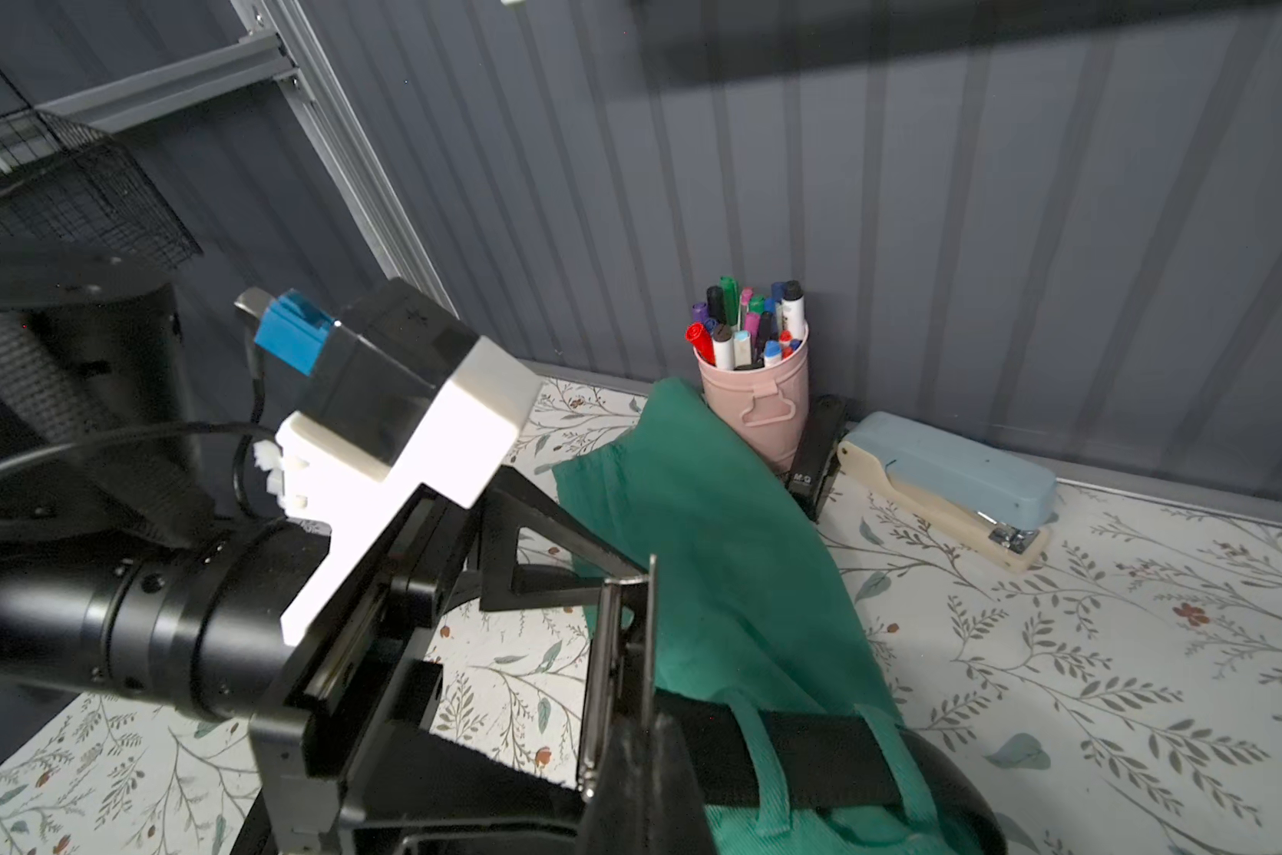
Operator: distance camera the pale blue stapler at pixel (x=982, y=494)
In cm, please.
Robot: 34.8 centimeters
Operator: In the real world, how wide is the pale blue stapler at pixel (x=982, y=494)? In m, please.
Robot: 0.065 meters
